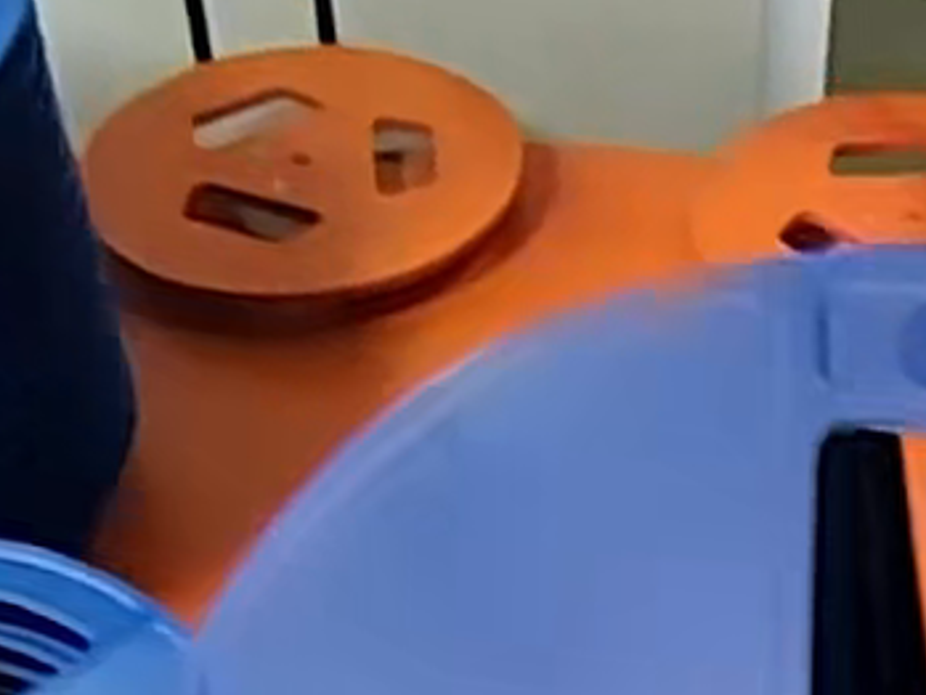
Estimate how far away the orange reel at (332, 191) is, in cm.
121.7
